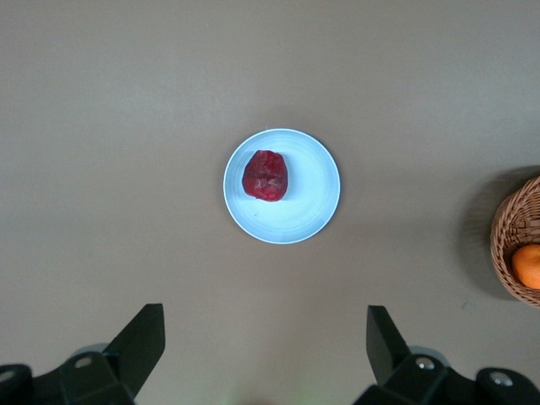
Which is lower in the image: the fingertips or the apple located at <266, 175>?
The fingertips.
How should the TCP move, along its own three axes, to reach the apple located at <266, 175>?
Left: 2.1 centimetres, up: 6.1 centimetres, forward: 37.2 centimetres.
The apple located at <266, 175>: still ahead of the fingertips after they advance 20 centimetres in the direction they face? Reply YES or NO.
YES.
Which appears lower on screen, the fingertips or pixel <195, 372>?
Pixel <195, 372>.
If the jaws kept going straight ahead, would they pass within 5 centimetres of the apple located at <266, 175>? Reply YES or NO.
NO.
